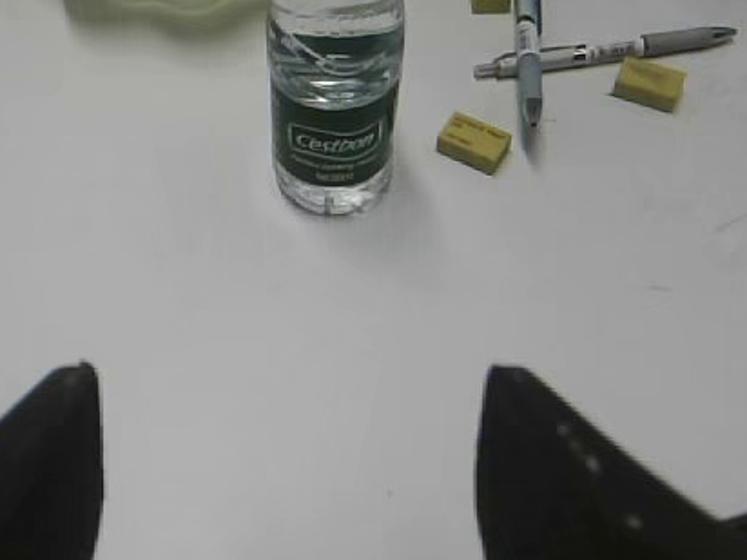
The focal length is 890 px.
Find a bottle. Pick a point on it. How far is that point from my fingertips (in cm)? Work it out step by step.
Where the fingertips would meet: at (287, 453), depth ≈ 12.0 cm
Bottle: at (336, 0), depth ≈ 34.2 cm
Ahead = object depth - fingertip depth = 34.2 - 12.0 = 22.2 cm
Right of the fingertips ≈ 2.4 cm
Down from the fingertips ≈ -10.8 cm
Distance = sqrt(ahead^2 + right^2 + down^2) = sqrt(22.2^2 + 2.4^2 + (-10.8)^2) = 24.8 cm
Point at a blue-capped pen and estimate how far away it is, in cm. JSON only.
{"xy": [526, 0], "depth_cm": 50.6}
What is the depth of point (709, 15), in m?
0.514
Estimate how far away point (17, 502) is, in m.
0.087
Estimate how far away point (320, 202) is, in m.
0.424
